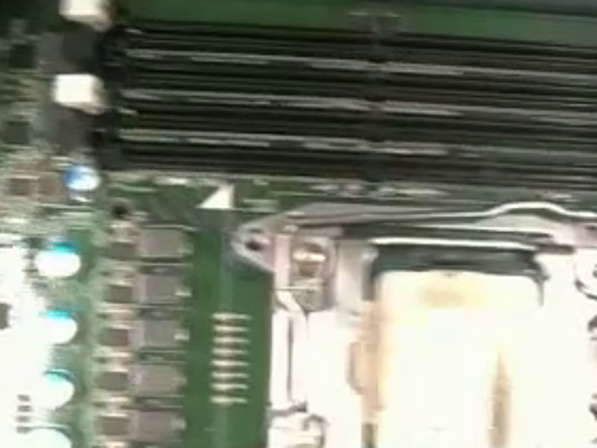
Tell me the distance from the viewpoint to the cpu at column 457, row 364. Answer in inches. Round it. 8
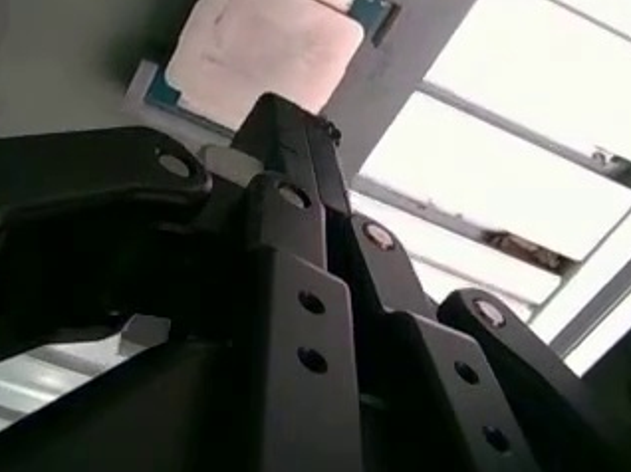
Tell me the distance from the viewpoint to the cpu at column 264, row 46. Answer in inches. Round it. 8
